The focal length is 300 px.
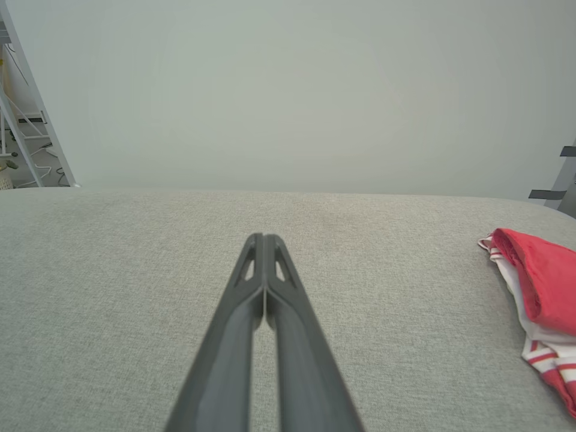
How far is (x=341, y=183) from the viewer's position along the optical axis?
0.694 m

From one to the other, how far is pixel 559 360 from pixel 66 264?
45.6 cm

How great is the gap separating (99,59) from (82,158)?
0.940 feet

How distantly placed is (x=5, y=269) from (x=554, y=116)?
0.886 metres

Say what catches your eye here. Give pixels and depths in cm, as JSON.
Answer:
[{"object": "garment", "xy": [573, 306], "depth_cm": 23.6}]

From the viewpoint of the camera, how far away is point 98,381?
208mm

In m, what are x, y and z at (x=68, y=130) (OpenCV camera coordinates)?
(-0.586, -0.230, 0.723)

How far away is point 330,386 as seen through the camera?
0.059m

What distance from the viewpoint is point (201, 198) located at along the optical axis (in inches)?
18.30

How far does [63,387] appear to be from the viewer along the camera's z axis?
203 mm

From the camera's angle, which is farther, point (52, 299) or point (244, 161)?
point (244, 161)

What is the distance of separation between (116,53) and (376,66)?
0.545m

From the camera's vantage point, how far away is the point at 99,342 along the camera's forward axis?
0.769 ft

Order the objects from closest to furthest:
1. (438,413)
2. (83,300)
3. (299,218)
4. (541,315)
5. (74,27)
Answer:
(438,413) → (541,315) → (83,300) → (299,218) → (74,27)

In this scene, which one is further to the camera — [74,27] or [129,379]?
[74,27]

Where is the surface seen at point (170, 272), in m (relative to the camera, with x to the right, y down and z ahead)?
(-0.125, 0.060, 0.305)

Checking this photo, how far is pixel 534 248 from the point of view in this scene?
29.2cm

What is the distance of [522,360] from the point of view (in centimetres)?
23.4
